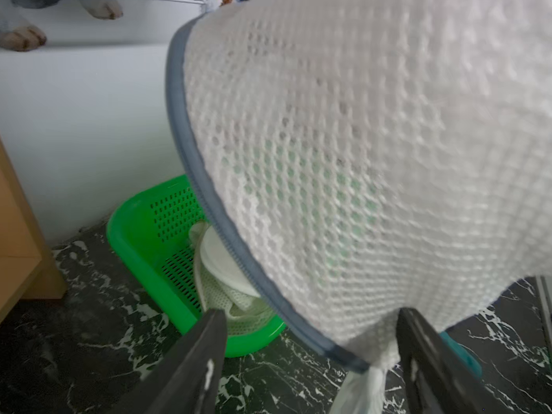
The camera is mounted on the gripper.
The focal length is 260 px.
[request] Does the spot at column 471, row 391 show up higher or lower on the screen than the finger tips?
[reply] Lower
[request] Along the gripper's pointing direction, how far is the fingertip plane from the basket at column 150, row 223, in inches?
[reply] 9.7 in
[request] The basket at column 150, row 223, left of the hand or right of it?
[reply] Left
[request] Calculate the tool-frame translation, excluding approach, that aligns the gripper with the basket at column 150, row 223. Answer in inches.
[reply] 9.2 in left, 5.7 in down
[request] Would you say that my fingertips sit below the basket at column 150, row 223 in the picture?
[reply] Yes
